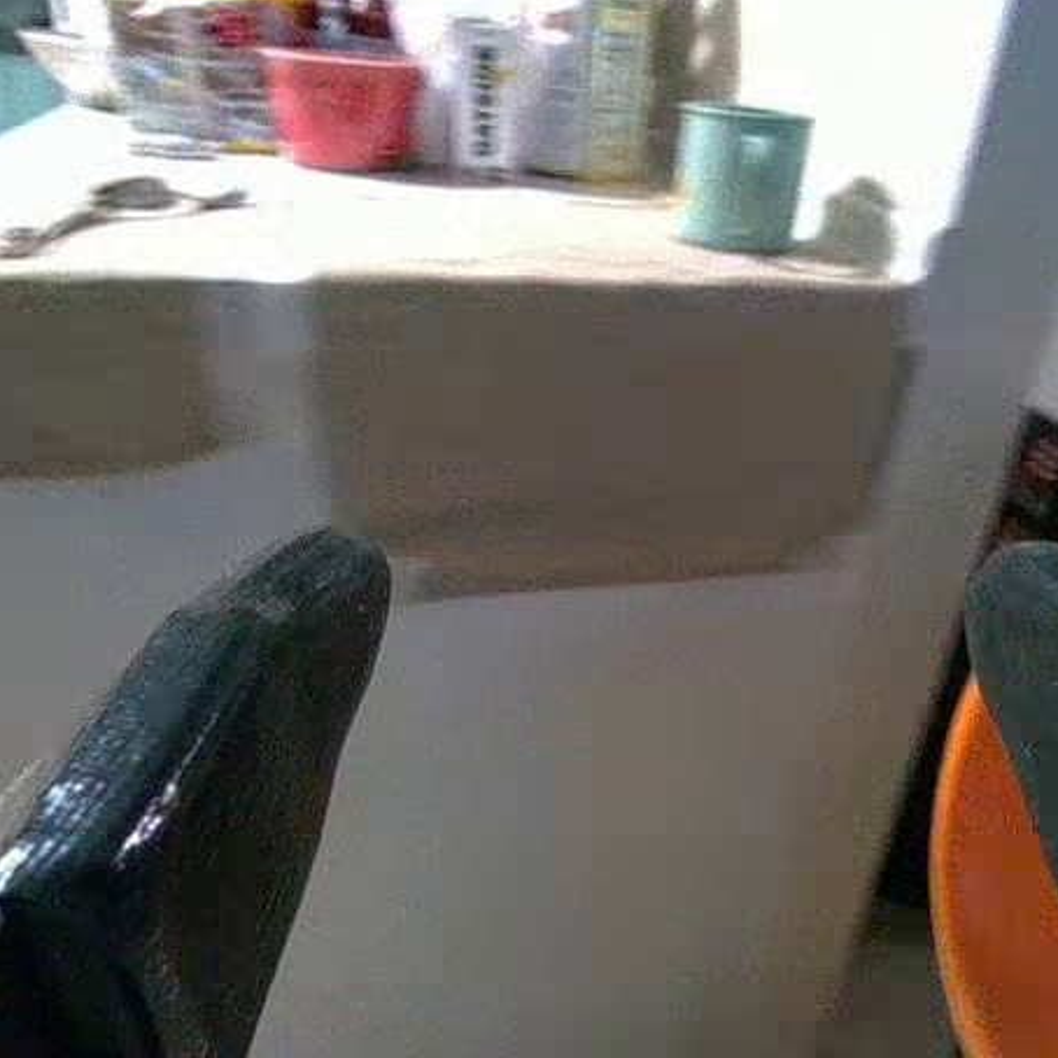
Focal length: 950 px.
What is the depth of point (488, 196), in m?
0.645
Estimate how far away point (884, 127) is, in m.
0.556
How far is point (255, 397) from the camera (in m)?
0.442
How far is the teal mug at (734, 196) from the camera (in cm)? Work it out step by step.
Actual span ≈ 7.8 cm
Edge pixels: (727, 250), (748, 107)
Span in pixels = √((748 − 727)² + (250 − 107)²) = 145 px
Distance from the camera = focal length × actual span ÷ span in pixels = 950 × 7.8 ÷ 145 = 51.1 cm
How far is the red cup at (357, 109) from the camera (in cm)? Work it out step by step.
Actual span ≈ 10.0 cm
Edge pixels: (273, 109), (413, 109)
Span in pixels = 413 − 273 = 140 px
Distance from the camera = focal length × actual span ÷ span in pixels = 950 × 10.0 ÷ 140 = 67.9 cm
